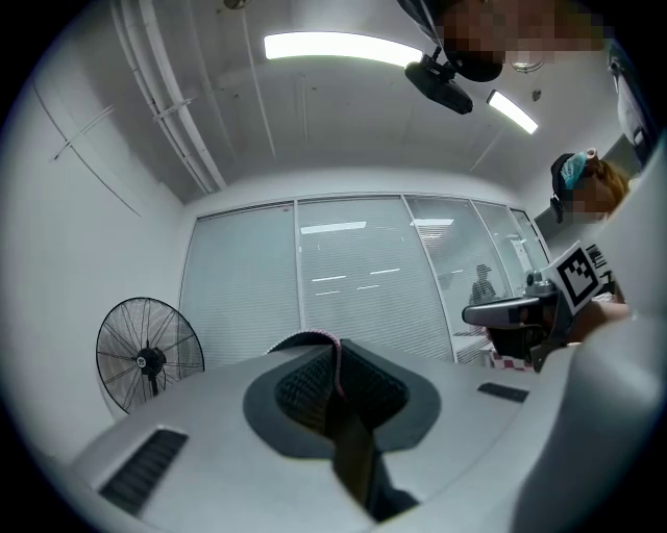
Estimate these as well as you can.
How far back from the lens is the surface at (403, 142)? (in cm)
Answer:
It's roughly 161.0 centimeters from the lens.
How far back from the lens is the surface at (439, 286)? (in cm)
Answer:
It's roughly 109.1 centimeters from the lens.
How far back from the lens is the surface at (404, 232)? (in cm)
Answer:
It's roughly 122.1 centimeters from the lens.
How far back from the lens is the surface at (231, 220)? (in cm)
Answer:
It's roughly 116.5 centimeters from the lens.
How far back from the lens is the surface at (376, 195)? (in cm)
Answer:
It's roughly 131.1 centimeters from the lens.
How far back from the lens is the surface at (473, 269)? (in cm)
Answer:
It's roughly 117.1 centimeters from the lens.
